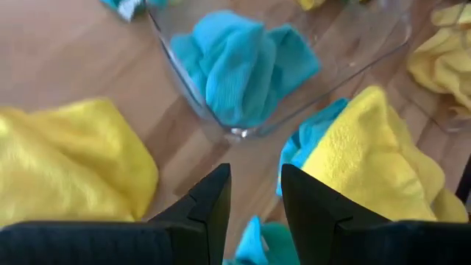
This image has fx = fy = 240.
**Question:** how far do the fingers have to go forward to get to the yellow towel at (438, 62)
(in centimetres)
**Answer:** Roughly 29.4 centimetres ahead of the tips.

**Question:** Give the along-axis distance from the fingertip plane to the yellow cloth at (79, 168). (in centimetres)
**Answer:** I'd say 10.3 centimetres.

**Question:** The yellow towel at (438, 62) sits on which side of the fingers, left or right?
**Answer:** Right for the yellow towel at (438, 62).

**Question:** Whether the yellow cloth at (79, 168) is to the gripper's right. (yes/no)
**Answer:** No.

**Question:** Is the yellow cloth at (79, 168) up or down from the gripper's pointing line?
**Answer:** You'd move down.

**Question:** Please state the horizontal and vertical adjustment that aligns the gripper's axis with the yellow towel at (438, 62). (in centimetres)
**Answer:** It's 30.8 centimetres to the right and 3.6 centimetres up.

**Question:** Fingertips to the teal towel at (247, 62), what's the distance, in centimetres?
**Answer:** The teal towel at (247, 62) is 16.9 centimetres away.

